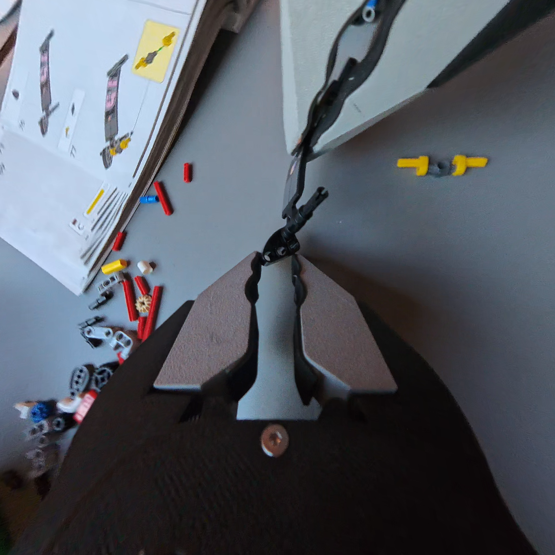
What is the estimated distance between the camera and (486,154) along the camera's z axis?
0.142 metres

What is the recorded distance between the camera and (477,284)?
0.433ft

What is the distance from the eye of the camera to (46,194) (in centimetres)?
20.3

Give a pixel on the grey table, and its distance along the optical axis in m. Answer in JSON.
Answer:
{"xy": [450, 270], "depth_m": 0.136}

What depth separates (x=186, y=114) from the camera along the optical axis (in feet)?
0.635

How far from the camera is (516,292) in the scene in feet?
0.418

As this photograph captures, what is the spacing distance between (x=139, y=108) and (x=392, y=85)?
18.3cm

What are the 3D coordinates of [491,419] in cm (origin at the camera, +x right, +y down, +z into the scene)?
(11.1, 7.3, 12.0)

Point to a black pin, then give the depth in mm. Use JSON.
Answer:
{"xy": [313, 201], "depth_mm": 110}

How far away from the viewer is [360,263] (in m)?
0.147

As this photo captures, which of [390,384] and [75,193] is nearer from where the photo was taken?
[390,384]

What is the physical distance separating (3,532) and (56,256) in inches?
7.64

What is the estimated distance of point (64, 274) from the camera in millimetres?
187

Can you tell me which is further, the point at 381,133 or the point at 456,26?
the point at 381,133

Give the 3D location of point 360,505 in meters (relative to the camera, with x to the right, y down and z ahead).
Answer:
(0.015, 0.040, 0.041)

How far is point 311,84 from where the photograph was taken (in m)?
0.094

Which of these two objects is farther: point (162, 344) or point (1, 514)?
point (1, 514)

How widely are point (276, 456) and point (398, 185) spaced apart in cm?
16.0

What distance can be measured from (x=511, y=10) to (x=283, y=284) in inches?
5.29

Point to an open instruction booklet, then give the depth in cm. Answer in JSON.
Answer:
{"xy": [75, 105], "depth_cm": 19.9}

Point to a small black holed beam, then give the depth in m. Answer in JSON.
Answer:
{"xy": [277, 249], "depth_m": 0.132}
